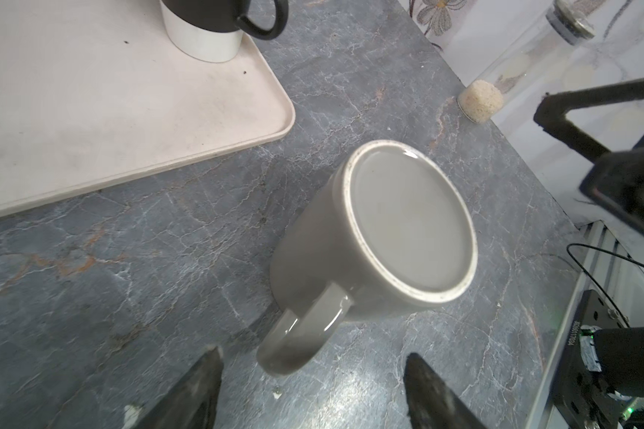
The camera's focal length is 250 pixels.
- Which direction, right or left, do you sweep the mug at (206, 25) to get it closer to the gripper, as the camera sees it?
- right
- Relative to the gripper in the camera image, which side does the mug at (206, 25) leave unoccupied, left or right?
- right
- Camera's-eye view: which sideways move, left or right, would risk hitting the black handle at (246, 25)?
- left
